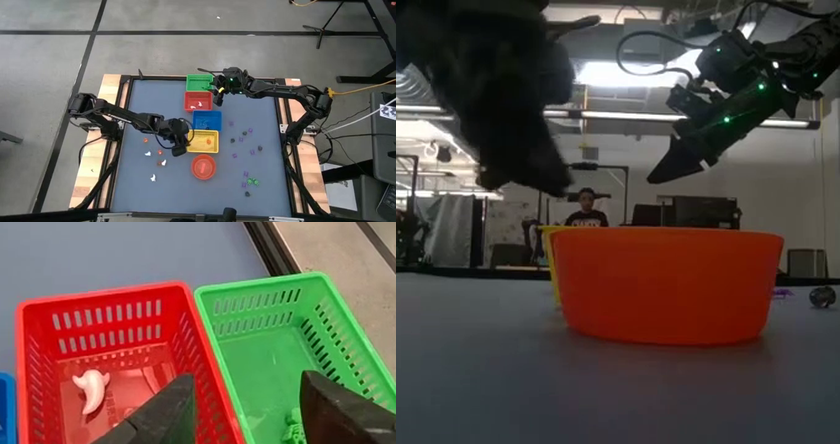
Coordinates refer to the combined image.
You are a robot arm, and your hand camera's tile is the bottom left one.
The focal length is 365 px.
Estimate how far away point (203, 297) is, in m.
0.26
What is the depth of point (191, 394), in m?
0.09
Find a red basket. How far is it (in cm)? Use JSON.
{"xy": [135, 324], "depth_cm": 27.0}
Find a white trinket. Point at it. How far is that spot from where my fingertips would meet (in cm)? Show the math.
Where the fingertips would meet: pixel (246, 395), depth ≈ 10.9 cm
White trinket: pixel (89, 392), depth ≈ 24.9 cm
Forward = object depth - fingertip depth = 24.9 - 10.9 = 14.0 cm
Right of the fingertips ≈ -9.4 cm
Down from the fingertips ≈ 2.2 cm
Straight-line distance = sqrt(forward^2 + right^2 + down^2) = sqrt(14.0^2 + (-9.4)^2 + 2.2^2) = 17.0 cm
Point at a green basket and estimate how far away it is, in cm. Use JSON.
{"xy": [325, 310], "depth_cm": 29.2}
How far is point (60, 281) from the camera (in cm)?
31.7
